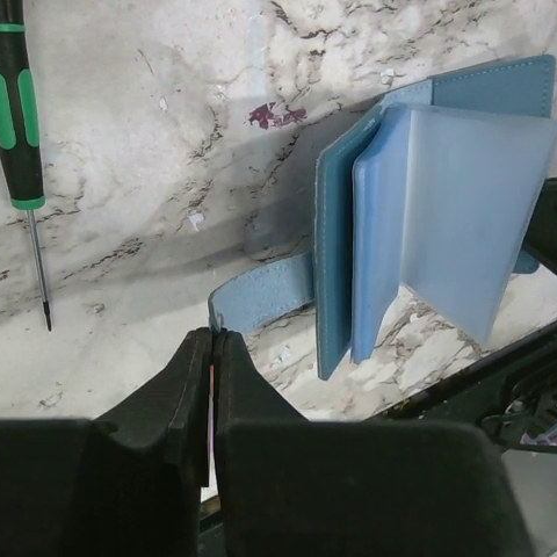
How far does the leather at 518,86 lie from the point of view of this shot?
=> 206 millimetres
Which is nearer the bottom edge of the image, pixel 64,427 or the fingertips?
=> pixel 64,427
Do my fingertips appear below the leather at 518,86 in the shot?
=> yes
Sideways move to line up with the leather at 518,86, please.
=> right: 136 millimetres
